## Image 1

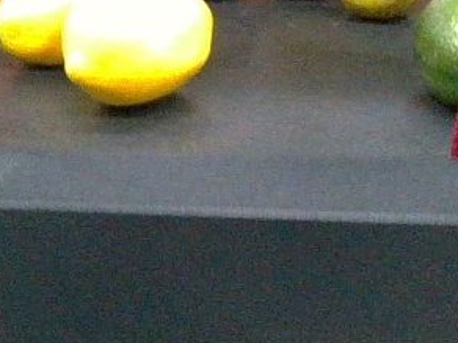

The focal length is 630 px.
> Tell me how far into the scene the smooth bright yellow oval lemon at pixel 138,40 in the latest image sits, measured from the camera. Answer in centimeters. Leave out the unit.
30.9
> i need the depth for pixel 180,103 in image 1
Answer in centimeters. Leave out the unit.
34.5
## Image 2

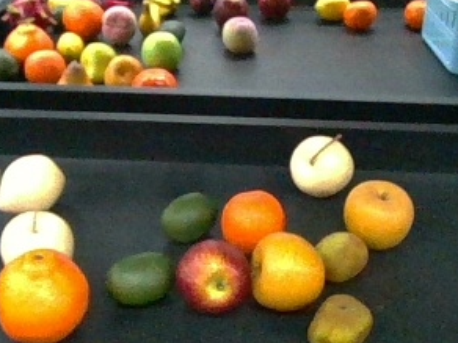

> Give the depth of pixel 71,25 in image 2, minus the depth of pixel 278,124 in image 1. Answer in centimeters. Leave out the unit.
119.9
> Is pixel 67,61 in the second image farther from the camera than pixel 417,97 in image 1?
Yes
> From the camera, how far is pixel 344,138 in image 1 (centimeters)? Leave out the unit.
31.6
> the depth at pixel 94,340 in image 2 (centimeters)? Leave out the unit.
65.6
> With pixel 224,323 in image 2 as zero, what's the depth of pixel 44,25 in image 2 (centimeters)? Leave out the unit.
90.8
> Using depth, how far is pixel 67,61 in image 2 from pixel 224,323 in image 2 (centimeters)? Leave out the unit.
87.6
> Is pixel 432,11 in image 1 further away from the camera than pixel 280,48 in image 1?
No
